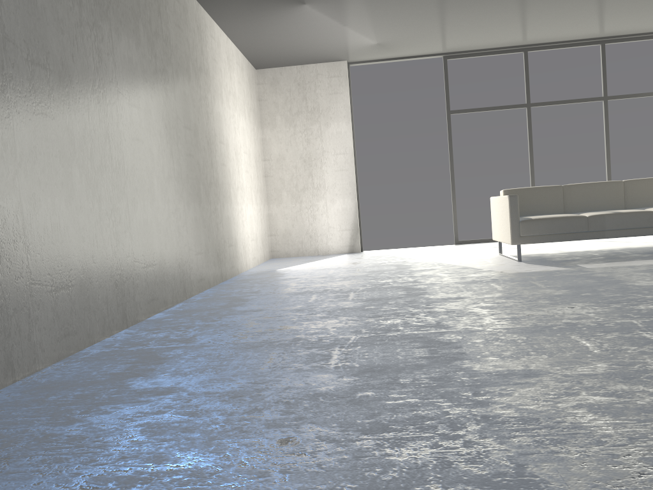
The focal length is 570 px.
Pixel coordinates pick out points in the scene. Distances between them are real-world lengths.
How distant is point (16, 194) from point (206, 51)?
328 centimetres

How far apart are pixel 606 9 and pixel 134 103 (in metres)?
5.18

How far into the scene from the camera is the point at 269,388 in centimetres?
187

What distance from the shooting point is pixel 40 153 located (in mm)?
2456

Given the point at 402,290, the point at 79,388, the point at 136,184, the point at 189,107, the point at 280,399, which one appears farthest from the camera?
the point at 189,107

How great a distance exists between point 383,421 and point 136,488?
63 centimetres

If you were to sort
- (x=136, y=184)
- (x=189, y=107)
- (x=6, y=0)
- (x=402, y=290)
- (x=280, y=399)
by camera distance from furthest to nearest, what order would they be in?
1. (x=189, y=107)
2. (x=402, y=290)
3. (x=136, y=184)
4. (x=6, y=0)
5. (x=280, y=399)

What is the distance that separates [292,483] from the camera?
1.19 m

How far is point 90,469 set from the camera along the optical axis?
4.39ft

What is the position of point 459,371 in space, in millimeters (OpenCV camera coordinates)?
(444, 423, 1888)

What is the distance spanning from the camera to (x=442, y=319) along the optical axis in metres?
2.76

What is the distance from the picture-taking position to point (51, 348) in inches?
95.8

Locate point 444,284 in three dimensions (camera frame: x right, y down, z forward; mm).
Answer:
(827, 274, 3952)

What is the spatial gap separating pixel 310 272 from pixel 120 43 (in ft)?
8.98

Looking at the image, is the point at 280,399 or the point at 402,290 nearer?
the point at 280,399

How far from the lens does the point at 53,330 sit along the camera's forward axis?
246 centimetres

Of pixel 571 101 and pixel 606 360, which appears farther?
pixel 571 101

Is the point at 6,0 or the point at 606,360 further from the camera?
the point at 6,0

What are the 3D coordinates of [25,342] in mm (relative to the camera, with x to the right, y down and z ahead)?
(-1205, 391, 2261)

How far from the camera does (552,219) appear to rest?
4.92 metres

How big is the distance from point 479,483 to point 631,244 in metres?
5.49

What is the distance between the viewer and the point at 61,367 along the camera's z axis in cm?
238

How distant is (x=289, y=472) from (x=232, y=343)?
4.52 feet
